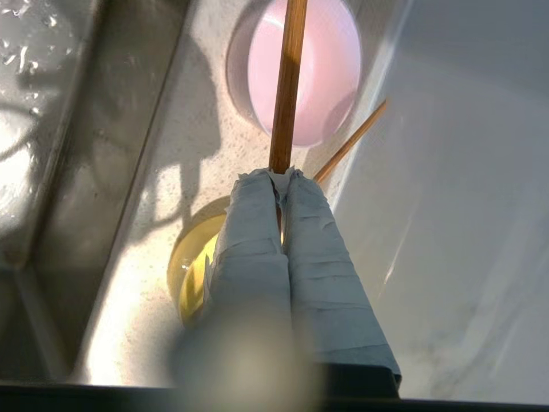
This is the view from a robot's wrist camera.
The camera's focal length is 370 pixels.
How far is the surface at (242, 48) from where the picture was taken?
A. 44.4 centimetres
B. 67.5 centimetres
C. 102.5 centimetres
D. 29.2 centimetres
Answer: D.
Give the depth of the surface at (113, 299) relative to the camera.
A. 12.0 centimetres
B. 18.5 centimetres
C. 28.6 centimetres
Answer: C.
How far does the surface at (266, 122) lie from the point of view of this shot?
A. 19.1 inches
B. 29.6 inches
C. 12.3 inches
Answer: C.
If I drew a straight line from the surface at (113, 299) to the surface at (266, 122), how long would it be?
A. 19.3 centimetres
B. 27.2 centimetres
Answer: A.
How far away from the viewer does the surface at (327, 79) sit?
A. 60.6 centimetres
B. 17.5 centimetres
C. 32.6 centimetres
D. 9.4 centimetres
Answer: C.
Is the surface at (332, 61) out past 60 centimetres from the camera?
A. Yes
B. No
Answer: B.
